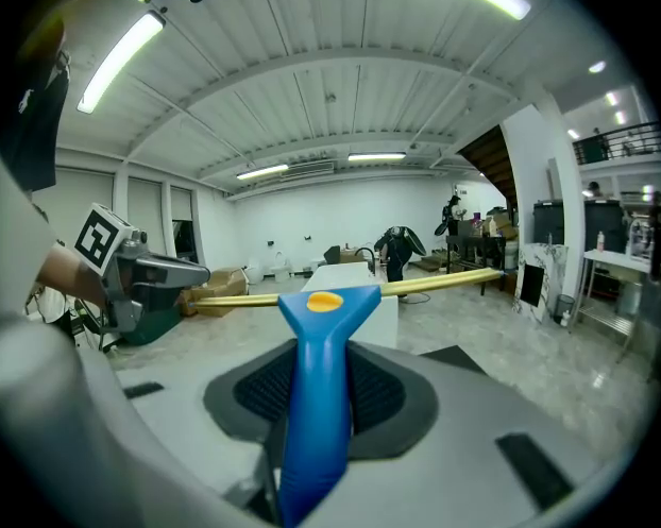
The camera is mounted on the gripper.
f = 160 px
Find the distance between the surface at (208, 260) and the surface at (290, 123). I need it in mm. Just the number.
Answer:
3377
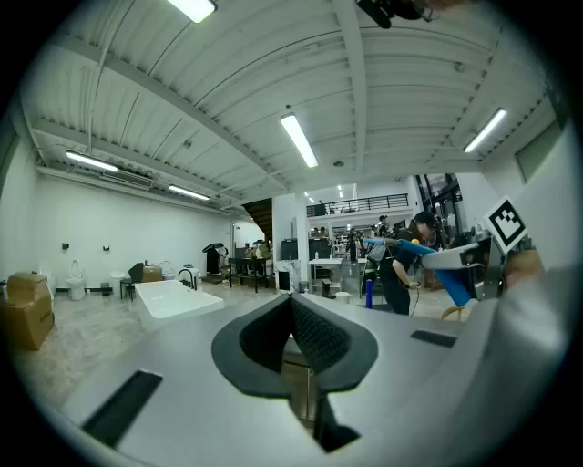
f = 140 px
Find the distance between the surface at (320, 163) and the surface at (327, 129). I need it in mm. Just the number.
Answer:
959
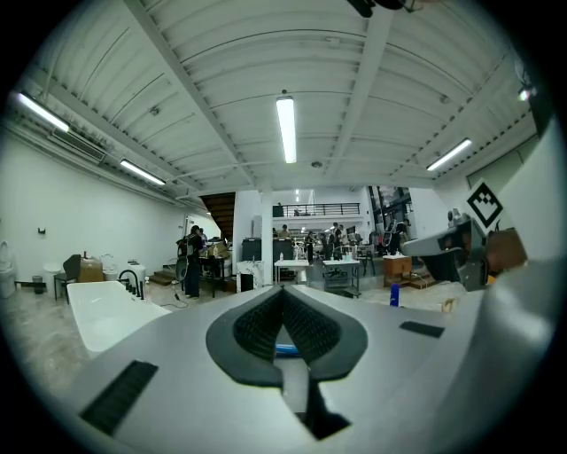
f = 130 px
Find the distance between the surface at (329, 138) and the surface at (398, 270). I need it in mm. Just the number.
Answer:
3096
